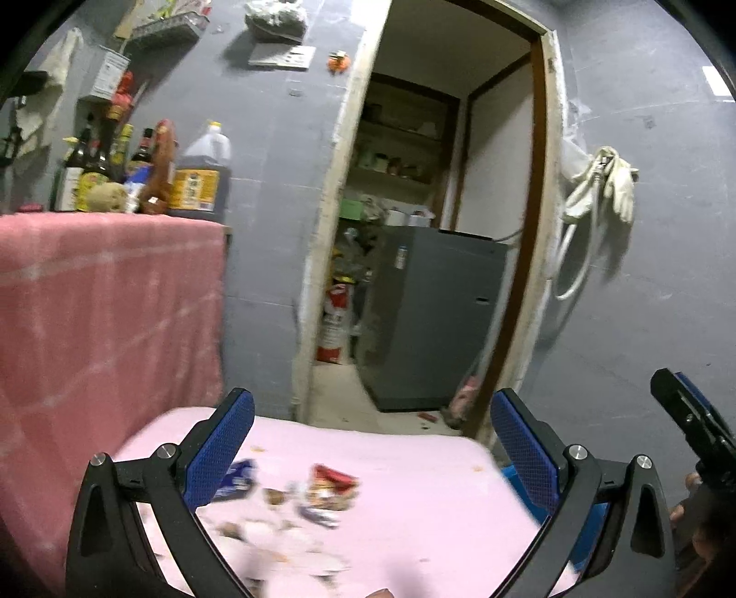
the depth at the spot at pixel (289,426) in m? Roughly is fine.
0.34 metres
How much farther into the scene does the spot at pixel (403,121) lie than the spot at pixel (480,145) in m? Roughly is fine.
0.26 metres
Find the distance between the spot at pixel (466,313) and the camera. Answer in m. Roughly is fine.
1.21 metres
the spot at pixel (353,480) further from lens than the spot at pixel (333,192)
nope
